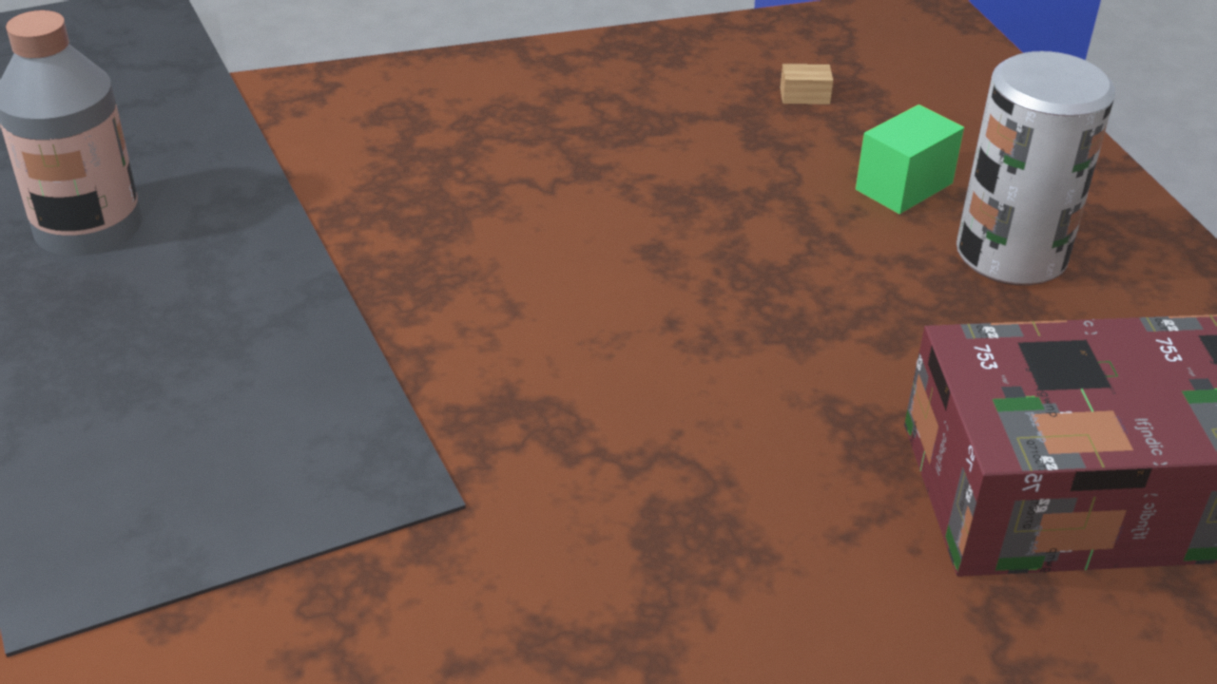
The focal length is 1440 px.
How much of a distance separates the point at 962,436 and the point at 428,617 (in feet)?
0.838

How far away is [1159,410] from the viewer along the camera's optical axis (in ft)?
2.163

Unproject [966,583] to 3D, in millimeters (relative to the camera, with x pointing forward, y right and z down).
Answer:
(667, 166, 112)

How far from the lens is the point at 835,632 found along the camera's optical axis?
644 millimetres

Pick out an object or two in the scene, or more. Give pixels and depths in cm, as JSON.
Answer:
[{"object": "block", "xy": [806, 84], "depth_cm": 98.8}, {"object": "bottle", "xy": [66, 142], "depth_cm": 79.6}]

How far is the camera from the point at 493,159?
93.7cm

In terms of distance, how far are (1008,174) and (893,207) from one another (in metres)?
0.111

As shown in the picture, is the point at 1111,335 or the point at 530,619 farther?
the point at 1111,335

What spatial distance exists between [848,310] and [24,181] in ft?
1.562

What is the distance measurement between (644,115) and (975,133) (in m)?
0.224

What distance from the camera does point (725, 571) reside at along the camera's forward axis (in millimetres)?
670

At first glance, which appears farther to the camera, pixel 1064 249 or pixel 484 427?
pixel 1064 249

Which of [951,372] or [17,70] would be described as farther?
[17,70]

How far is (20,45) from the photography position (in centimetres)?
77.5

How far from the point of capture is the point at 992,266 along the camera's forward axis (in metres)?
0.837

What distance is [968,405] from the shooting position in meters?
0.660

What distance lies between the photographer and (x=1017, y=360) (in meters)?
0.685

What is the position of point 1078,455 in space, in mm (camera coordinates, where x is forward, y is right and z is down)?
(636, 208, 50)
